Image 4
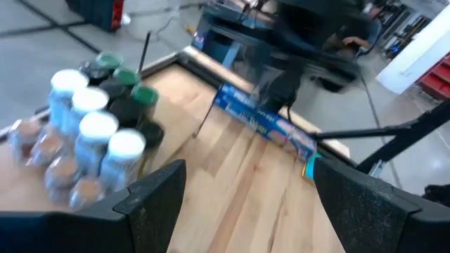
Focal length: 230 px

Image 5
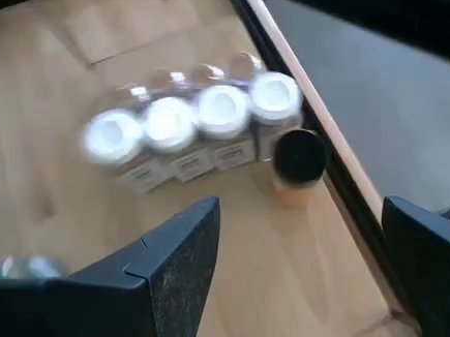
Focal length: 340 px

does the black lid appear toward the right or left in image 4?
Left
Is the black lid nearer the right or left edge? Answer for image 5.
Right
